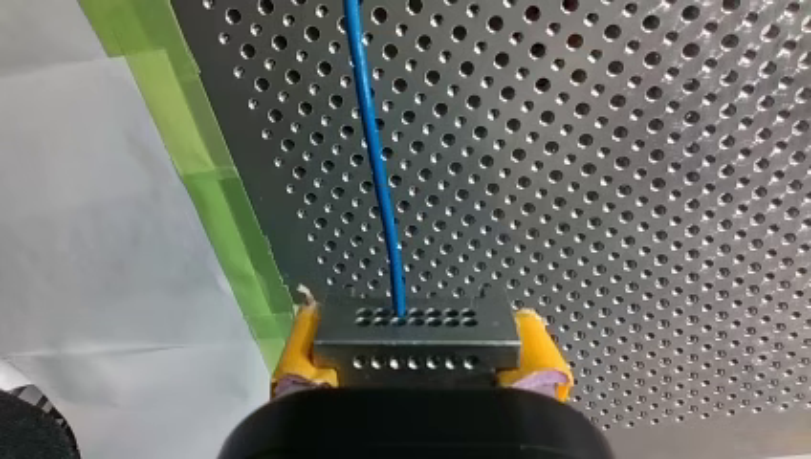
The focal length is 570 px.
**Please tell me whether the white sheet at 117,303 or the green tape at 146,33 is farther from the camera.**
white sheet

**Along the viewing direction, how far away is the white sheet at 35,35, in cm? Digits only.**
34.2

